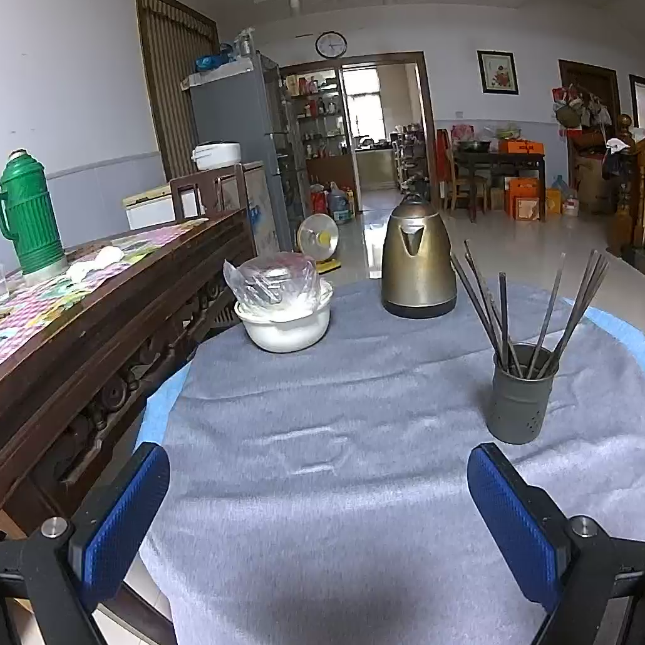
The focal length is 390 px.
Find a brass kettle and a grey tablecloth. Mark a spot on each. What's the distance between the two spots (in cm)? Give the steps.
Brass kettle: at (418, 261), depth ≈ 66.9 cm
Grey tablecloth: at (348, 474), depth ≈ 41.7 cm
Offset in the image plane ≈ 32.9 cm
Depth offset = 66.9 - 41.7 = 25.2 cm
Distance = √(offset in the image plane² + depth offset²) = √(32.9² + 25.2²) = 41.4 cm
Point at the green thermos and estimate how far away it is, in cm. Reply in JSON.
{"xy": [29, 217], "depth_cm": 66.1}
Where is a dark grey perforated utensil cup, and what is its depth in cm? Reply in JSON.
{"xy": [523, 396], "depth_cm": 36.8}
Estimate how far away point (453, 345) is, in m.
0.613
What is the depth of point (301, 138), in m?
3.999
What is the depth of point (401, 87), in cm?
391.2
